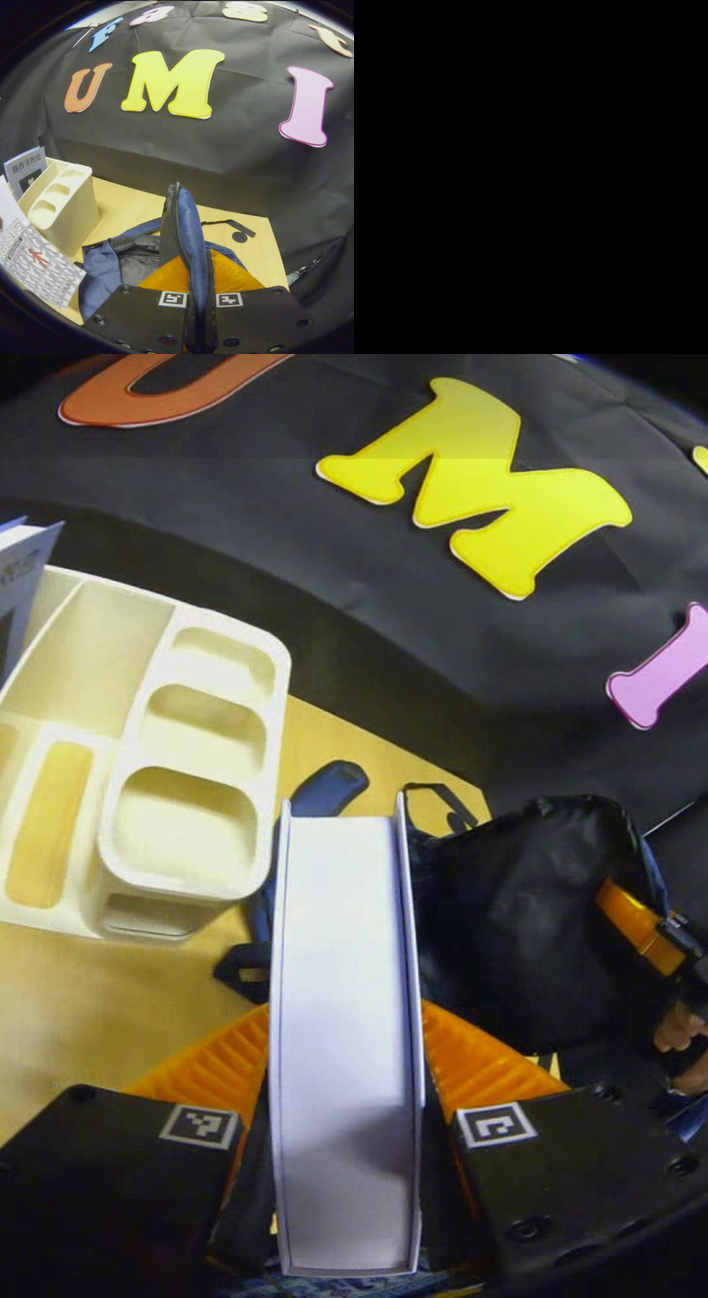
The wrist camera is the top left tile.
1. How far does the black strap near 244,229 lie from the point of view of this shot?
~50.6 centimetres
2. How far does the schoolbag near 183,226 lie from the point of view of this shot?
~13.7 centimetres
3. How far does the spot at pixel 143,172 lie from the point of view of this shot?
~61.2 centimetres
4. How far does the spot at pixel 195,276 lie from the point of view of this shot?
~8.7 centimetres
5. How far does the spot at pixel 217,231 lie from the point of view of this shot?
~49.8 centimetres
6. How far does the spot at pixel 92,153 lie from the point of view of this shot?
~65.4 centimetres
